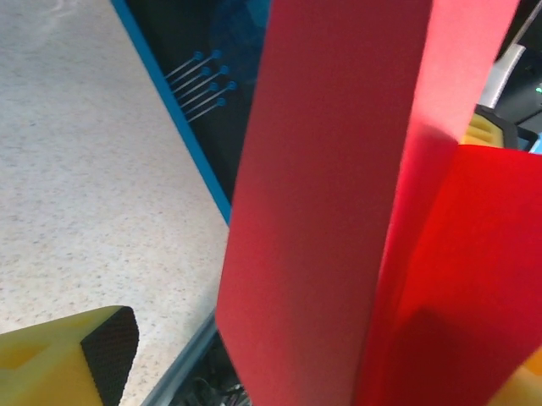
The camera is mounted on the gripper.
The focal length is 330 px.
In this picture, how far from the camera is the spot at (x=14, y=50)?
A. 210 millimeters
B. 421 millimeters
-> B
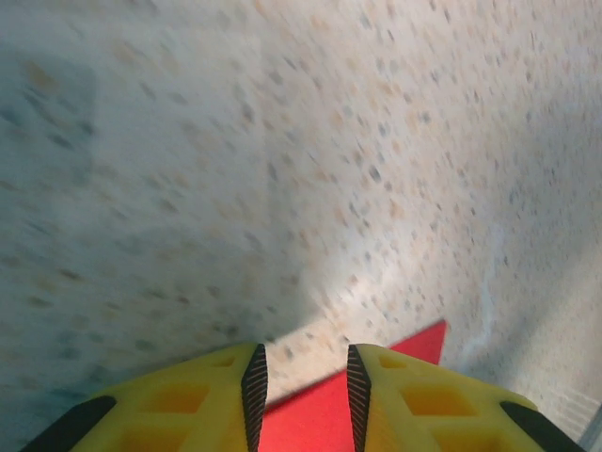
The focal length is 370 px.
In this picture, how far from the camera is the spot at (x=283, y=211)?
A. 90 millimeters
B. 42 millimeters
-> A
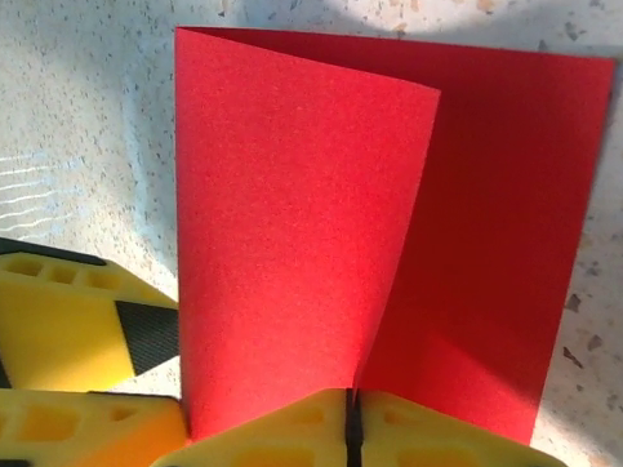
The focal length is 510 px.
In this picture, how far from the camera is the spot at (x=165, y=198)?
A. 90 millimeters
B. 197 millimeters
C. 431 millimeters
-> B
